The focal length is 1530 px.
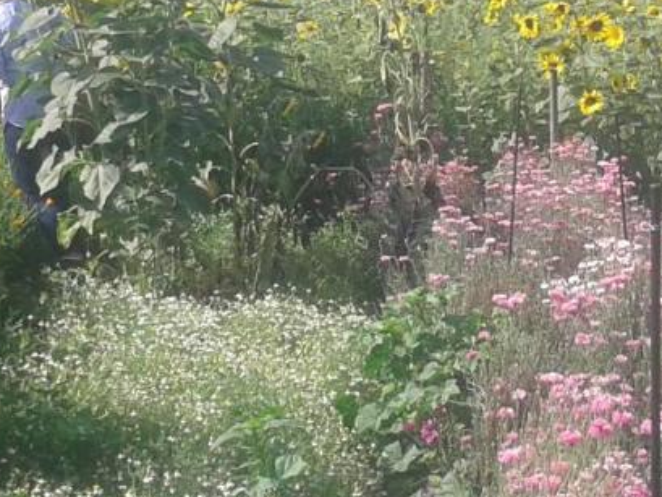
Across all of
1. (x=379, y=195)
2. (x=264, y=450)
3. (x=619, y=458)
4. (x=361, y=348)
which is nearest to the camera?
(x=619, y=458)

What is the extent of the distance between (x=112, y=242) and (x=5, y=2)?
1615 millimetres

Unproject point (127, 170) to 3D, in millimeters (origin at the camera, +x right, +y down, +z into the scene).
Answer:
(-695, -265, 5198)

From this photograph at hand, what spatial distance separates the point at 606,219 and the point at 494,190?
69cm

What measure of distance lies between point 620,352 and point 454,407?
18.8 inches

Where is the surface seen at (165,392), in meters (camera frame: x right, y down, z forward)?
(-0.43, 0.37, 4.02)

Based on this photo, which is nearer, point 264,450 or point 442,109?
point 264,450

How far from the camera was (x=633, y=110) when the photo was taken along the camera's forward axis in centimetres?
678

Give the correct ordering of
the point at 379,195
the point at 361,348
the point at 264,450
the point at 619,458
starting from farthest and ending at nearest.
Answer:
the point at 379,195 → the point at 361,348 → the point at 264,450 → the point at 619,458

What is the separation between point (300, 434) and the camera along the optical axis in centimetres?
365

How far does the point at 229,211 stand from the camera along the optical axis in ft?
18.0

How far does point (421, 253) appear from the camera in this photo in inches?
215

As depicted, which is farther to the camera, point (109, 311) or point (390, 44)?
point (390, 44)

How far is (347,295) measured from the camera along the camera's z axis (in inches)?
206

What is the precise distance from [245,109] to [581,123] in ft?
5.64

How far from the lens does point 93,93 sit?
525 centimetres

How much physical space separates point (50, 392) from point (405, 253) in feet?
6.42

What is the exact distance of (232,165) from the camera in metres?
5.60

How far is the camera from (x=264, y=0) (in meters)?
6.88

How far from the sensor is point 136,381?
13.3ft

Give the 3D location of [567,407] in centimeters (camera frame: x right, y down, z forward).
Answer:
(51, 34, 334)

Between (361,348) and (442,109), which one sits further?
(442,109)

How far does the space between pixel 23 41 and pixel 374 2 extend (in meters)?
1.67
